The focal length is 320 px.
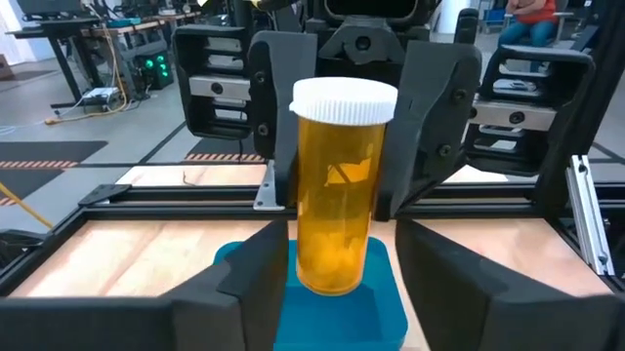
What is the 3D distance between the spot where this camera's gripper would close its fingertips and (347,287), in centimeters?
1.9

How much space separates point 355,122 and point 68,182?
288.7cm

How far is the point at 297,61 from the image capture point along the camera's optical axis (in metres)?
0.13

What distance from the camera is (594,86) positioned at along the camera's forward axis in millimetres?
370

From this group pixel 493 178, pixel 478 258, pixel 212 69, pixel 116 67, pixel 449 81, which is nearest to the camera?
pixel 478 258

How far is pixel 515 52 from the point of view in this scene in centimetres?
13.5

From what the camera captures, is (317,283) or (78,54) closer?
(317,283)

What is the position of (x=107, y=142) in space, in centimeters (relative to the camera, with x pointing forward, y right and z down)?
(290.5, -192.0, -33.4)

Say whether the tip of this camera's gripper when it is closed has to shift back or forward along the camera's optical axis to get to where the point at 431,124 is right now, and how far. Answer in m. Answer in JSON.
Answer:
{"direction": "forward", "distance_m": 0.029}

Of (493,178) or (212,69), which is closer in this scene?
(212,69)

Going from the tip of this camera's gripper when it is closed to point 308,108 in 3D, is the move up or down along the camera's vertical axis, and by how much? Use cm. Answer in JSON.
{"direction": "up", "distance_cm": 3.6}

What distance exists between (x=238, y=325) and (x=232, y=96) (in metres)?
0.13

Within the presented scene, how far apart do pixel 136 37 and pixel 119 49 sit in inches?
25.41

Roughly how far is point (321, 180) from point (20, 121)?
4690 millimetres

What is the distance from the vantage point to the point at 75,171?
8.060 feet

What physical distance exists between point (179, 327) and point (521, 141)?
0.17 meters

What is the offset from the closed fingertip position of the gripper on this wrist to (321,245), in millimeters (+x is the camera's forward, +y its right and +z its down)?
(-18, -8, 0)

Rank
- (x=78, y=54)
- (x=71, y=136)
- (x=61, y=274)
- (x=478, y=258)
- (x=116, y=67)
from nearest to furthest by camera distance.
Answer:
(x=478, y=258) < (x=61, y=274) < (x=71, y=136) < (x=78, y=54) < (x=116, y=67)

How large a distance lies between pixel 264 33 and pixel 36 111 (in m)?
4.76

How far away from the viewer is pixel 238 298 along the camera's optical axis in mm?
59

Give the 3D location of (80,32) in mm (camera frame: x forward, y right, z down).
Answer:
(3444, -2583, -1612)

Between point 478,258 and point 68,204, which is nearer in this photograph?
point 478,258

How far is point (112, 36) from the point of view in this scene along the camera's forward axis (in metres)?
3.62

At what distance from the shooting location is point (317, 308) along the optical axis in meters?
0.36

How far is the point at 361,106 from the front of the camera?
0.07 metres

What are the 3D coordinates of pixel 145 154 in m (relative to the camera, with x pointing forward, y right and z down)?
(2.676, -1.448, -0.207)

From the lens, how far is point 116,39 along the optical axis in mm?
3706
